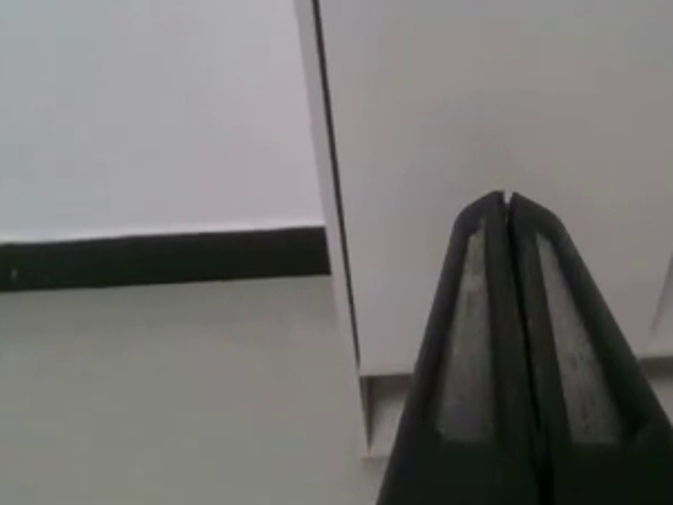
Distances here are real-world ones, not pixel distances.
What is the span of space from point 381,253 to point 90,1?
39.4 centimetres

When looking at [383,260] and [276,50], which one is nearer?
[383,260]

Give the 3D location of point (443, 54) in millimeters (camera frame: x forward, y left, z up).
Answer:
(421, -63, 115)

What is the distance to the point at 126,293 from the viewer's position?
937mm

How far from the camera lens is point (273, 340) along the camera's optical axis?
0.861 meters

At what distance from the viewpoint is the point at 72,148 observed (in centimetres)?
82.3

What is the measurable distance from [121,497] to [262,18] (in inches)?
18.96

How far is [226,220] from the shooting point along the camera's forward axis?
0.879 metres

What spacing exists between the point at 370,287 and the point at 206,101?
0.331 m

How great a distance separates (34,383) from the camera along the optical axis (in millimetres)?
861

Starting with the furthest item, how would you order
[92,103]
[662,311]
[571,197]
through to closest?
1. [92,103]
2. [662,311]
3. [571,197]

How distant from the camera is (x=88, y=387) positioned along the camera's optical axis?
0.847 m

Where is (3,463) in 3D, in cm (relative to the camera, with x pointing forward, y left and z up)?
(79.7, 33.1, -21.3)

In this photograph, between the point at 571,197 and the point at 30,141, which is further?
the point at 30,141

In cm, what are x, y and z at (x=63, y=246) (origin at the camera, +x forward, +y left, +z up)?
(90.3, 30.9, 0.7)

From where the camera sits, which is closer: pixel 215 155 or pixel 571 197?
pixel 571 197

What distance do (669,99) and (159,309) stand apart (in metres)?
0.649

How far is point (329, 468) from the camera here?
0.745 metres

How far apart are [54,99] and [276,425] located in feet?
1.309

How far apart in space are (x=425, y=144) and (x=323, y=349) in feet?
1.401

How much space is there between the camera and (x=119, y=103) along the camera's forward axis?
0.785 metres

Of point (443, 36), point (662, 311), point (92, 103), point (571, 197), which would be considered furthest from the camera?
point (92, 103)

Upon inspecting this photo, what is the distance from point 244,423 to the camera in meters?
0.792
